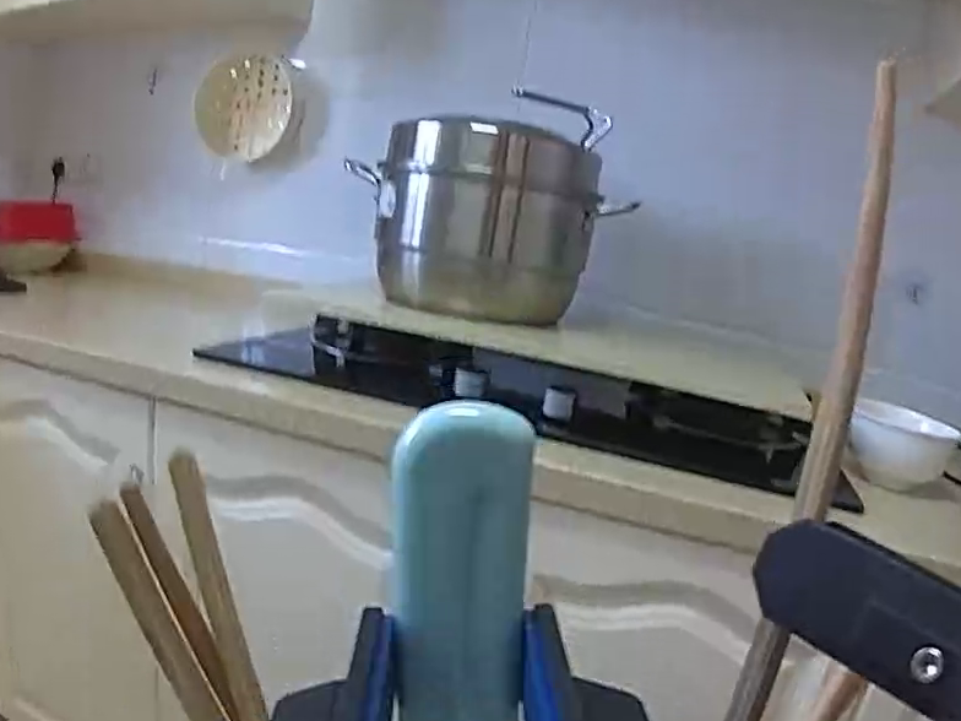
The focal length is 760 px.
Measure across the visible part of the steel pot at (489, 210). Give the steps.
Physical span ~ 28.6 cm
Edges: (377, 252), (598, 187)
Apparent span = sqrt((598 - 377)**2 + (252 - 187)**2) = 230 px
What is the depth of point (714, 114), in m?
1.055
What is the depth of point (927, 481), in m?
0.741
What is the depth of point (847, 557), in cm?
10.9
